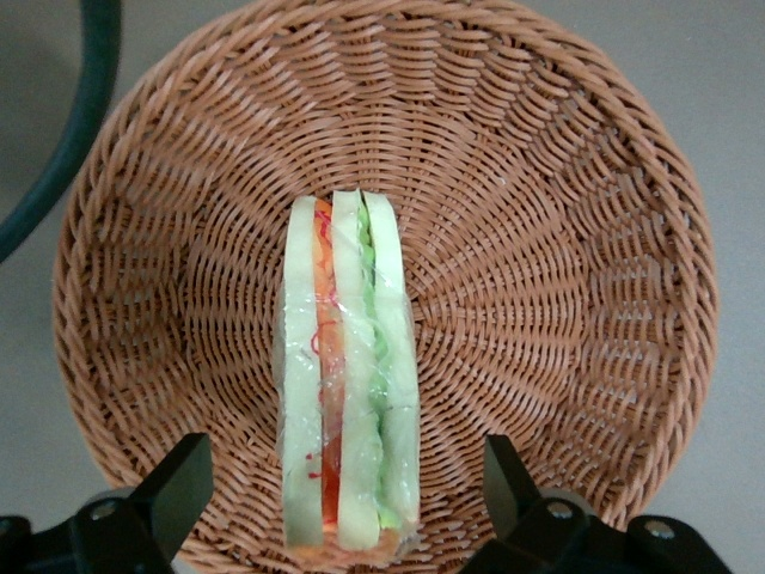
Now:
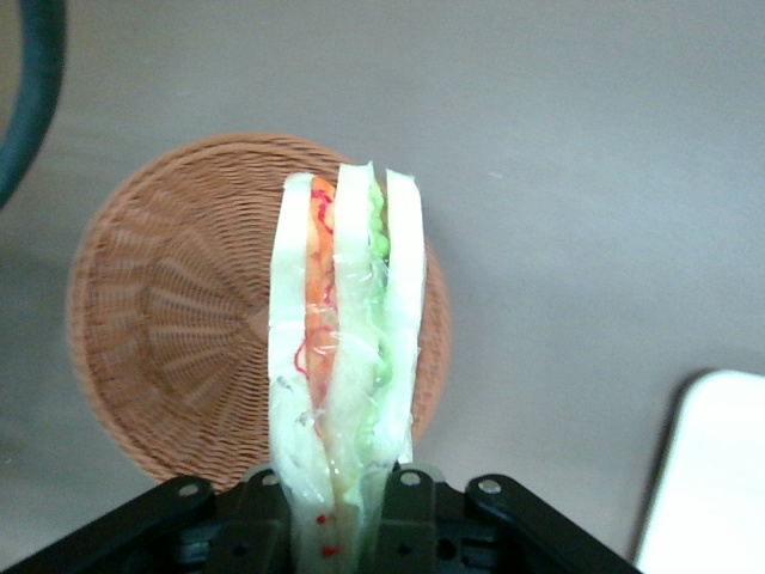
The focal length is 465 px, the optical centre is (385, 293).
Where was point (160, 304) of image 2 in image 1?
[230, 216]
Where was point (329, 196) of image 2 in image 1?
moved
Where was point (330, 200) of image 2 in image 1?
moved
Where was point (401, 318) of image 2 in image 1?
moved
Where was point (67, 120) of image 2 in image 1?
out of view
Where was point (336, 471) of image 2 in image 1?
moved
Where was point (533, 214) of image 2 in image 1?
out of view
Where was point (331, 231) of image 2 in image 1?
moved
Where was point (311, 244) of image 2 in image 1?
moved
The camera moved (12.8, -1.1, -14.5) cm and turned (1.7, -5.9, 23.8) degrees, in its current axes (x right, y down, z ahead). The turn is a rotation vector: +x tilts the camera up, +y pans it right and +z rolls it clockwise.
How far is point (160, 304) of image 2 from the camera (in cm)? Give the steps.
In image 1: (230, 216)
Lens distortion: small
With the camera's turn undone = (230, 216) rotated by (-1.7, 5.9, -23.8) degrees = (266, 289)
Shift in x = 266 − 160 = 106 px
Pixels from centre = 266 − 385 = -119 px
Depth = (focal length × move right − pixels from centre × move ahead) ÷ shift = (465 × 12.8 − (-119) × (-14.5)) ÷ 106 = (5952 − 1725.5) ÷ 106 = 4226.5 ÷ 106 = 39.9 cm
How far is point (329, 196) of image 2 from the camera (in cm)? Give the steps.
In image 1: it moved, so can't triangulate
Depth ≈ 17.3 cm
